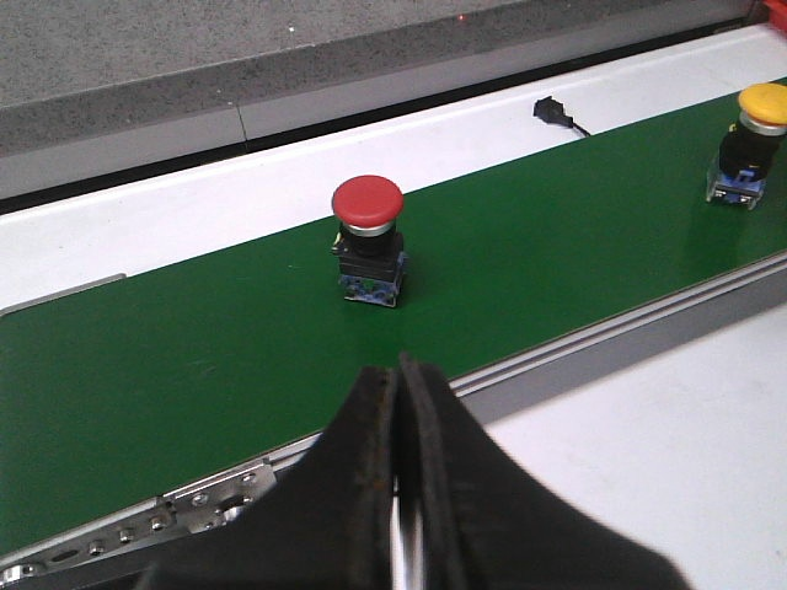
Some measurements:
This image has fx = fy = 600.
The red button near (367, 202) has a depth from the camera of 30cm.
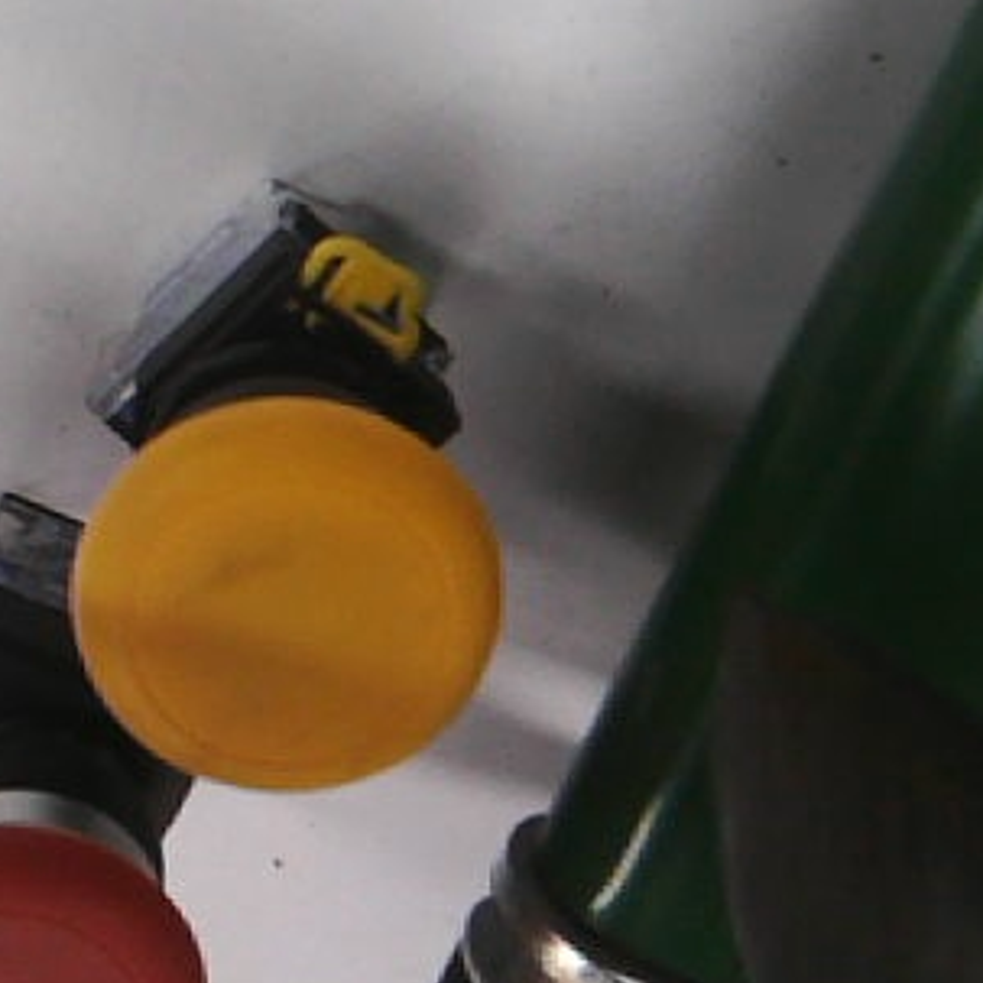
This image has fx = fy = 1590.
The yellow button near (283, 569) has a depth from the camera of 14cm.
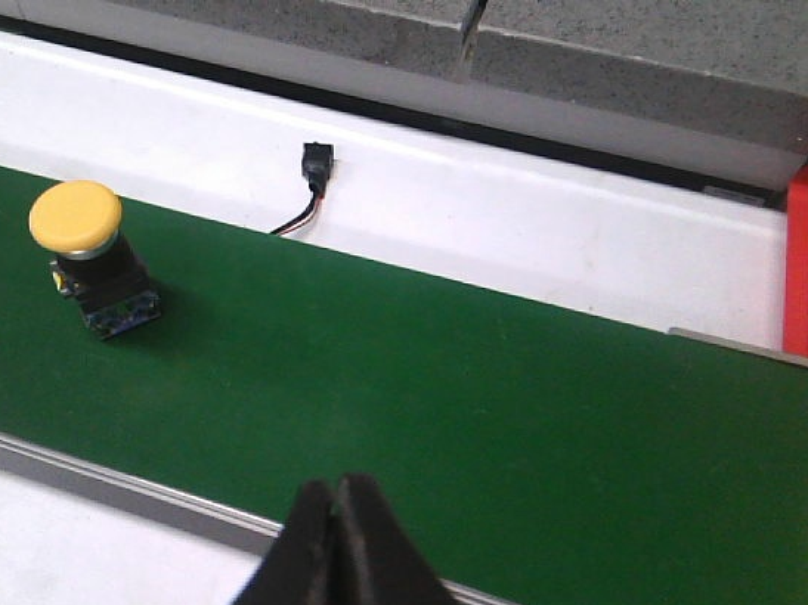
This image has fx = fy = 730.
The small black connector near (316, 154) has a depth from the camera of 50cm.
